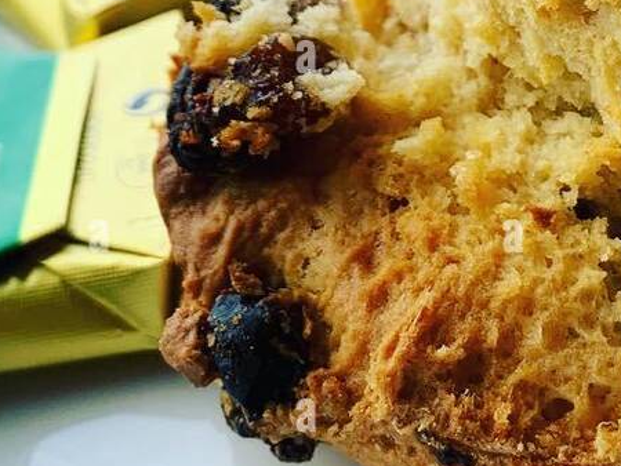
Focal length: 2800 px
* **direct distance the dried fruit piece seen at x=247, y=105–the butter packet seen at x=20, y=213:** 2.3 centimetres
